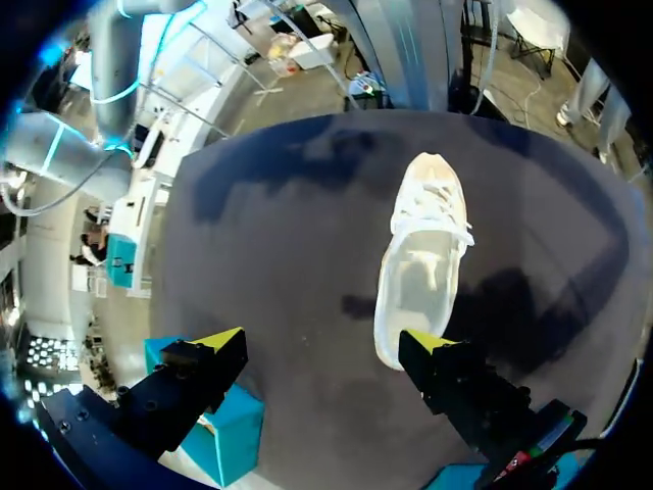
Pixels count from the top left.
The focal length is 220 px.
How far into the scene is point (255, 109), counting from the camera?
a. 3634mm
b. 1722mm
b
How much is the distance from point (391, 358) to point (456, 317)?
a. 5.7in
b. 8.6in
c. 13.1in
a
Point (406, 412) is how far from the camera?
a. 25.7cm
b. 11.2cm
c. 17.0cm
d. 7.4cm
a
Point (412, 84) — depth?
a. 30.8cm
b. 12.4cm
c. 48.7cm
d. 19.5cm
c
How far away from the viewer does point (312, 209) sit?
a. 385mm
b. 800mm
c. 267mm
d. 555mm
a
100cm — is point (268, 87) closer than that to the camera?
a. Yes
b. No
b
